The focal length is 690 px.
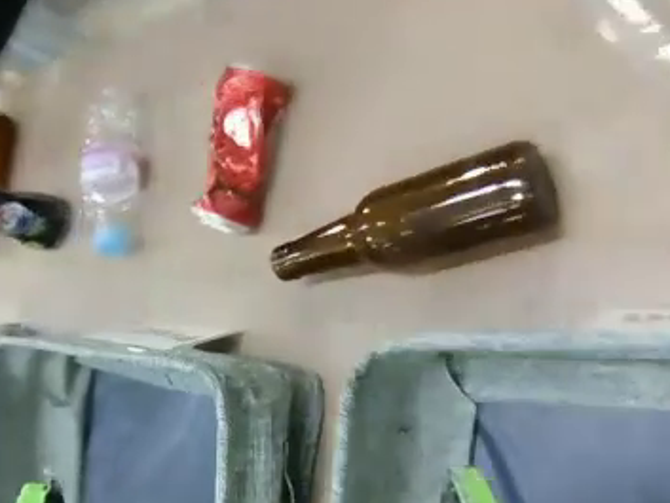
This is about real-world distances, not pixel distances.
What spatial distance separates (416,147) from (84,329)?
0.383 meters

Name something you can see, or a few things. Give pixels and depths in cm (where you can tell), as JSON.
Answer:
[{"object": "black Pepsi can", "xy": [16, 213], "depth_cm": 66.0}, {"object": "grey basket", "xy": [576, 365]}, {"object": "shiny red crushed can", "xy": [243, 149], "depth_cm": 51.8}]

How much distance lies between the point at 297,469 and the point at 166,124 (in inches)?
14.00

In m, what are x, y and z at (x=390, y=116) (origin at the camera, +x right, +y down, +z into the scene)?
(0.041, -0.096, 0.486)

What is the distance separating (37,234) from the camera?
2.261 feet

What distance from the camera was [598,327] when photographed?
0.370 meters

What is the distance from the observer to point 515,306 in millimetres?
403

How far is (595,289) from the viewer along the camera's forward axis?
1.237 feet

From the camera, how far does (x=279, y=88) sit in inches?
20.87

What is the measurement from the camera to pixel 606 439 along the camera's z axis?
34.7 cm

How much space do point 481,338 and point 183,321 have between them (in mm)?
318

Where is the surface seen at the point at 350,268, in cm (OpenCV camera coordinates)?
(1.1, 1.2, 48.0)

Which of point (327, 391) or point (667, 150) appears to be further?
point (327, 391)

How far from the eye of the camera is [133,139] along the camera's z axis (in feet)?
2.157

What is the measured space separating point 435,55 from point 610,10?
0.425 ft

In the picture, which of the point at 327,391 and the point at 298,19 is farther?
the point at 298,19

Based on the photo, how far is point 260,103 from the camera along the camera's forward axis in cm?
51.7

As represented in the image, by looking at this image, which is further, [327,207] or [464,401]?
[327,207]
